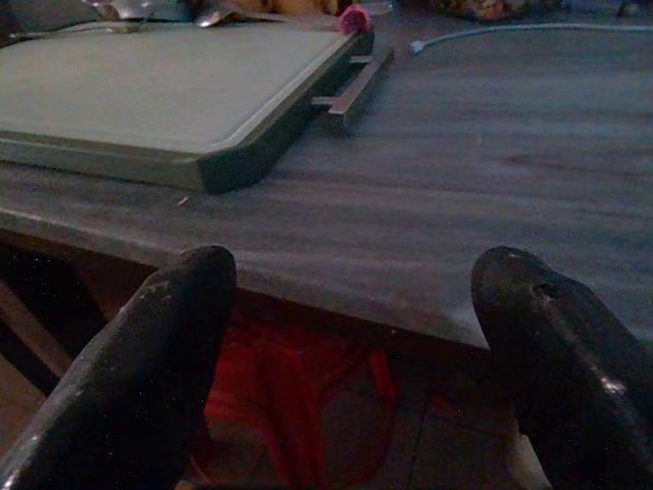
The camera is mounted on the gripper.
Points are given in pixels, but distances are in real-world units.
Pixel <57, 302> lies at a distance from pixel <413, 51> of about 0.42 meters.
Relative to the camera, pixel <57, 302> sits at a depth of 0.41 meters.
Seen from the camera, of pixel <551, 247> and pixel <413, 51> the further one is pixel <413, 51>.
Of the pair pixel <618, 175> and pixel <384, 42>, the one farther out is pixel <384, 42>.
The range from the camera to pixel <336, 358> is 0.46 meters.
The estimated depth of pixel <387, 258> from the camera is 0.16 meters.
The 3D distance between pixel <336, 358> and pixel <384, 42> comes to 0.33 meters.
